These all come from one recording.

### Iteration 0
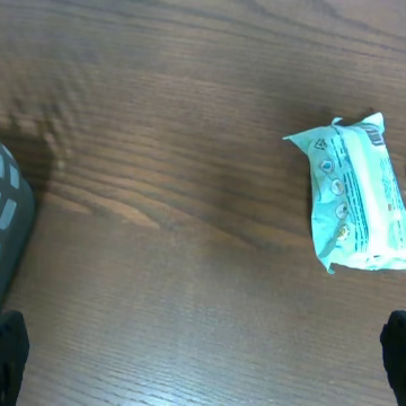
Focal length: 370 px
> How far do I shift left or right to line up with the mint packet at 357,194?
109 mm right, approximately.

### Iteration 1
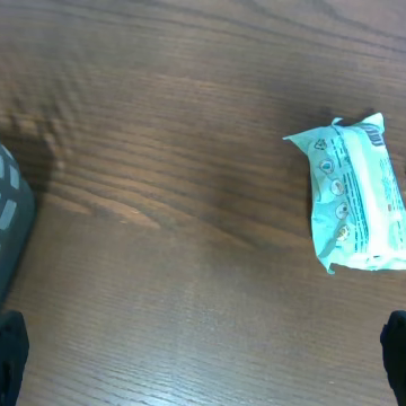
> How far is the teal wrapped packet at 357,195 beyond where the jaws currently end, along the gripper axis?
162 mm.

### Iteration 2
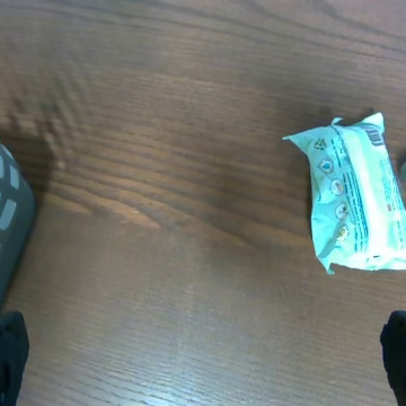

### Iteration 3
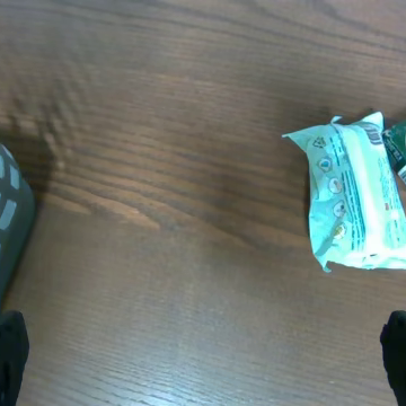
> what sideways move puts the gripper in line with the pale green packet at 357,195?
Roughly 109 mm right.
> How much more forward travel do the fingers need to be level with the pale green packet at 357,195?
I'd say 162 mm.
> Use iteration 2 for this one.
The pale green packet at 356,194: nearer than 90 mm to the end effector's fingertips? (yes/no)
no
